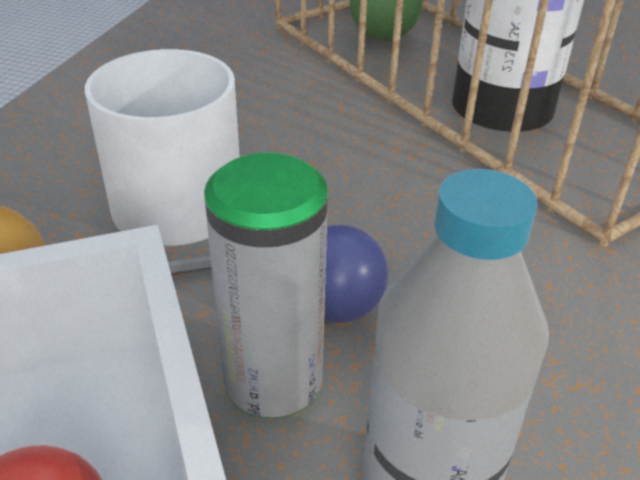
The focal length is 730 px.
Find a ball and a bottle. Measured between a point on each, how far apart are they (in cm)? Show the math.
Ball: pixel (352, 274), depth ≈ 39.4 cm
Bottle: pixel (458, 340), depth ≈ 23.4 cm
Offset across the image ≈ 3.0 cm
Depth offset = 39.4 - 23.4 = 16.0 cm
Distance = sqrt(offset across the image^2 + depth offset^2) = sqrt(3.0^2 + 16.0^2) = 16.3 cm
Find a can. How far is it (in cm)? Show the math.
Pixel: (269, 279)
Edges: (213, 285), (324, 285)
Apparent size = 324 - 213 = 111 px
True size ≈ 5.0 cm
Depth = focal length * true size / apparent size = 730 * 5.0 / 111 = 32.9 cm
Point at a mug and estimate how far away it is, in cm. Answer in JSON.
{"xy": [162, 149], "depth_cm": 43.3}
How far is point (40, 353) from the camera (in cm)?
39.1
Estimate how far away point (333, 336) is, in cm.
42.2
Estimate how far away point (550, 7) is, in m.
0.531
